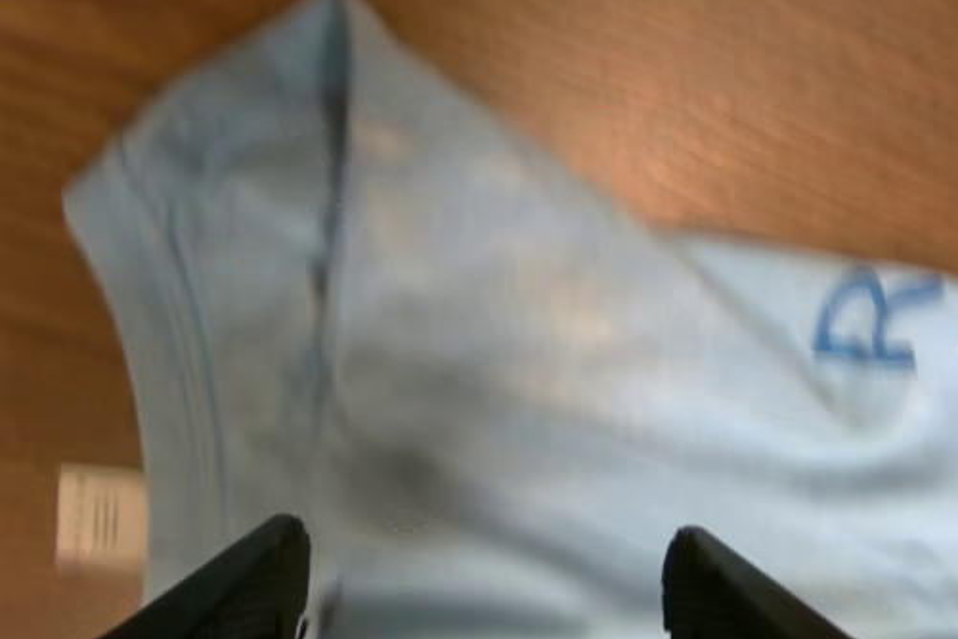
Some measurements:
depth at the small white label at <100, 498>: 16.4 centimeters.
estimated width of the small white label at <100, 498>: 2.3 centimeters.
